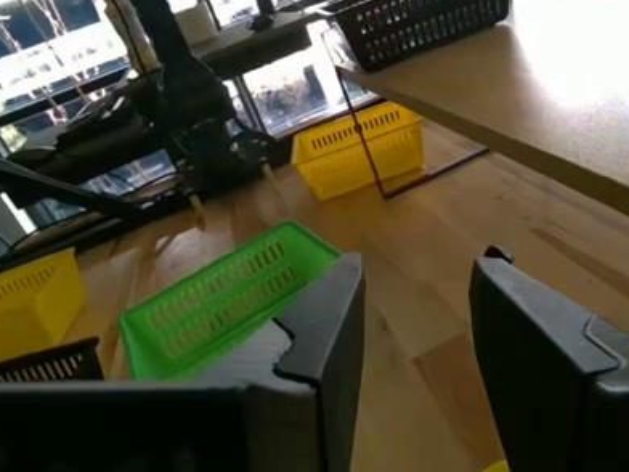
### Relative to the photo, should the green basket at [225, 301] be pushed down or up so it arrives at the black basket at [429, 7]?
up

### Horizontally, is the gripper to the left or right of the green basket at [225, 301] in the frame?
right

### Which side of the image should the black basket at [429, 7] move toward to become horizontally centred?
left

